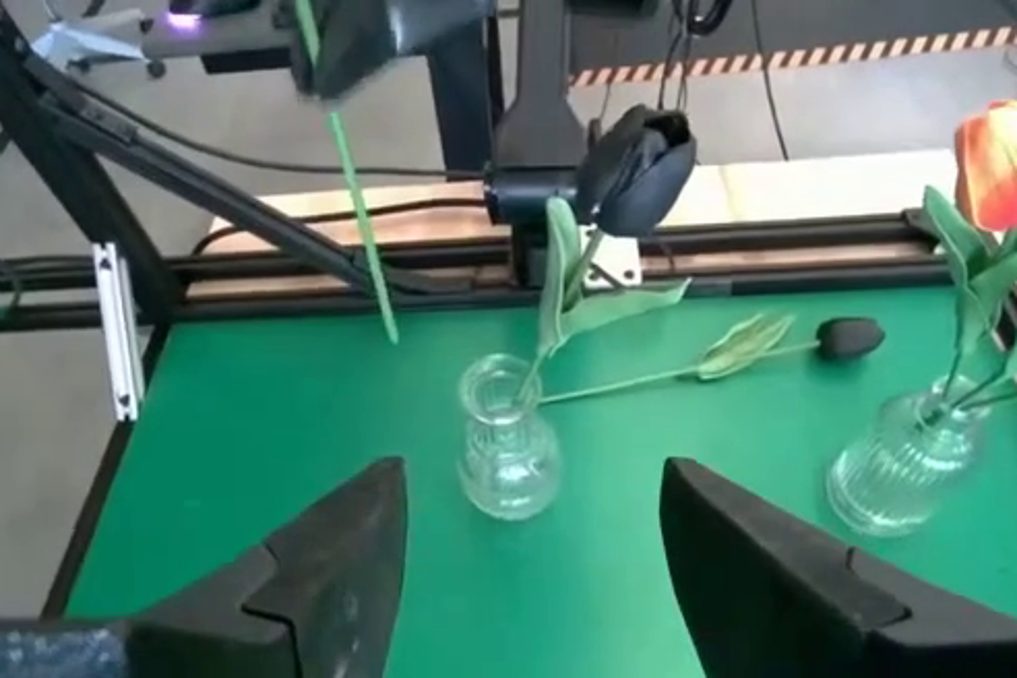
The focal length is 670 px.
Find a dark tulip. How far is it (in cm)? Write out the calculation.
Pixel: (637, 166)
Opposite edges: (602, 228), (666, 113)
Size in pixels = sqrt((666 - 602)^2 + (228 - 113)^2) = 132 px
Actual size: about 4.2 cm
Depth = focal length * actual size / size in pixels = 670 * 4.2 / 132 = 21.3 cm
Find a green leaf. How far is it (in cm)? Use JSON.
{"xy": [751, 337], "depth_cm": 55.0}
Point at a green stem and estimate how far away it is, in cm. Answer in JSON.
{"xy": [803, 348], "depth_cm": 54.8}
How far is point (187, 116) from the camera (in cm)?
237.5
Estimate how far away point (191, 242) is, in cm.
72.1
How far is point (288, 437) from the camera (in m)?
0.552
